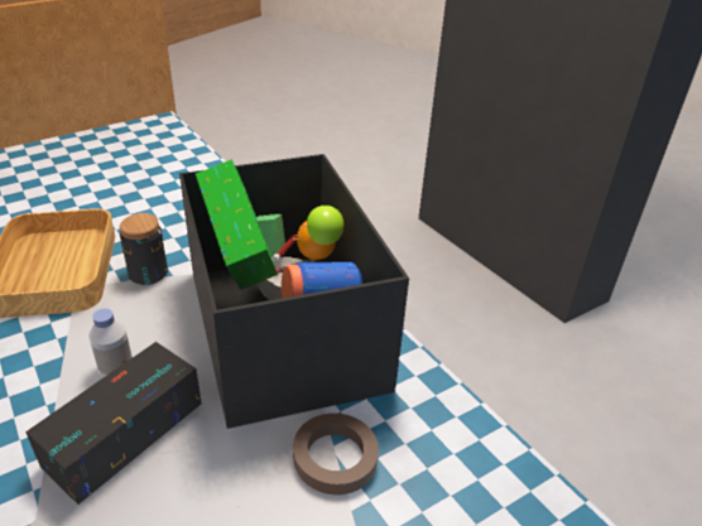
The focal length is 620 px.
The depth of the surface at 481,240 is 2.41 m.
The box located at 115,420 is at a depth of 0.78 m.
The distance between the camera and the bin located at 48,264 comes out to 1.17 m.
